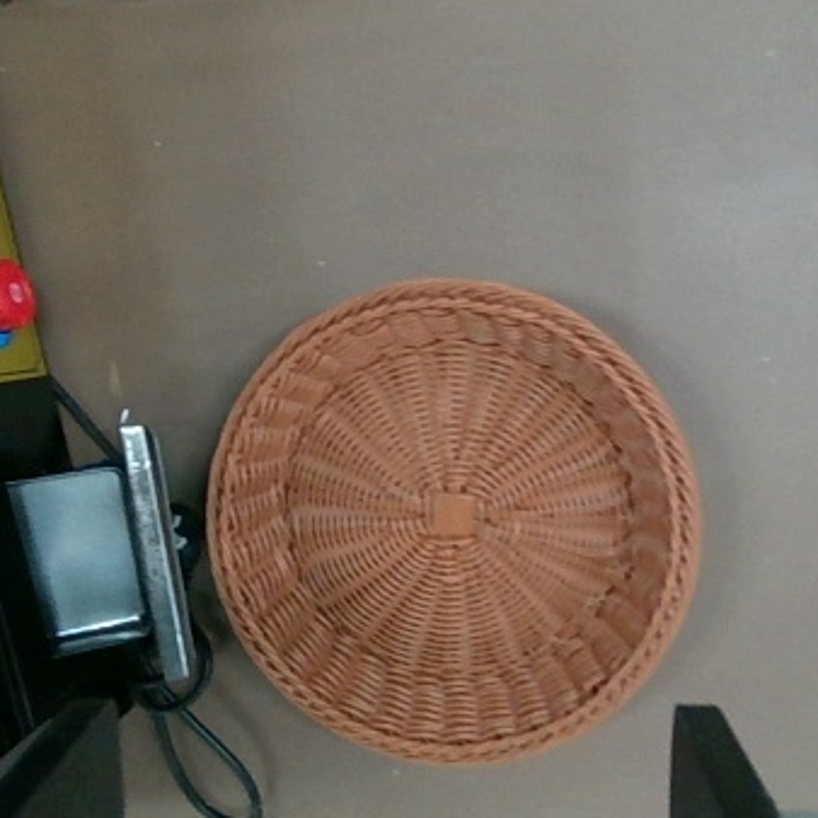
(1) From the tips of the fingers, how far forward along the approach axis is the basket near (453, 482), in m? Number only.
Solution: 0.423
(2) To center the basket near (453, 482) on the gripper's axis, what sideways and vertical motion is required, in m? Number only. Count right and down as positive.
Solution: (0.002, 0.060)
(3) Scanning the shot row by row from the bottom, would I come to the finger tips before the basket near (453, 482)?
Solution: yes
